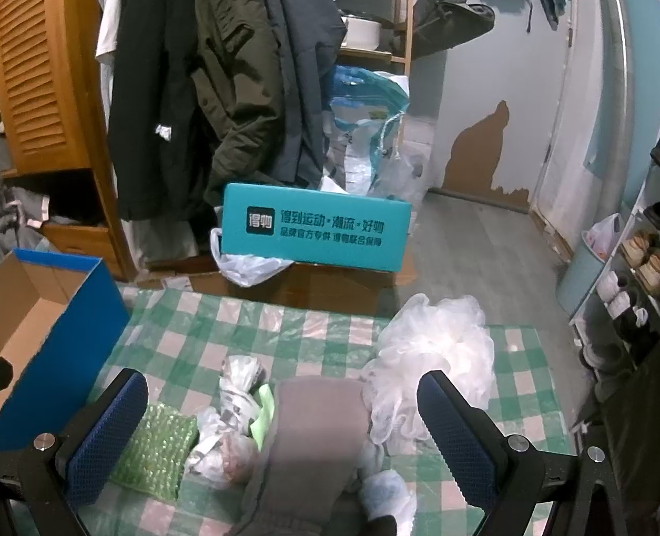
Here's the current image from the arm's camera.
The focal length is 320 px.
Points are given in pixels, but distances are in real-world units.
<question>Any idea how far pixel column 372, row 150 is from pixel column 333, row 405?</question>
<answer>Somewhere around 0.450 meters.</answer>
<question>Give me the range from the camera to pixel column 368, row 499.</question>
<answer>That's 0.241 meters.</answer>
<question>Which would the camera see as farther away: pixel column 288, row 296 or pixel column 372, row 150?</question>
<answer>pixel column 288, row 296</answer>
<question>What's the camera's distance to pixel column 560, row 231?</question>
<answer>Around 1.392 meters.</answer>
<question>Which one is closer to the lens, pixel column 333, row 405 or pixel column 305, row 69, in this image?</question>
<answer>Going with pixel column 333, row 405.</answer>
<question>how about pixel column 114, row 42, is it farther than 0.86 meters from the camera</question>
<answer>no</answer>
<question>Tell me how far it is between pixel column 305, row 69 and pixel column 114, row 42.</question>
<answer>Best guess: 0.439 meters.</answer>
